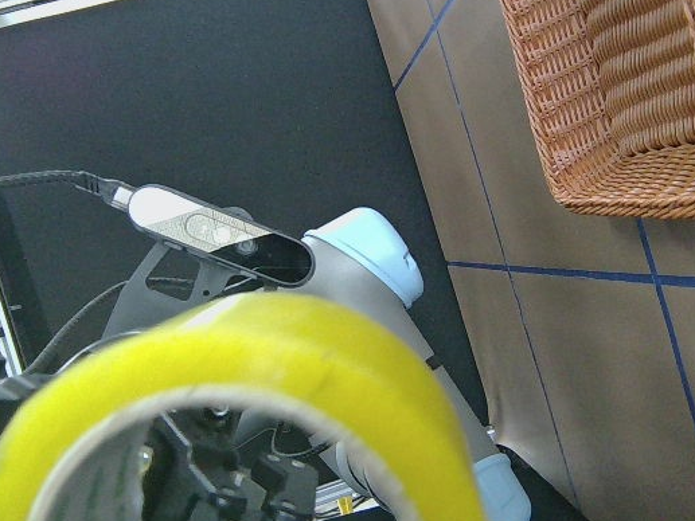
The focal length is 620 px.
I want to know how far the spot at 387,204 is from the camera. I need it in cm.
135.0

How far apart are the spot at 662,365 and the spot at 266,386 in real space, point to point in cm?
58.2

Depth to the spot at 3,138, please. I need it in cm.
128.6

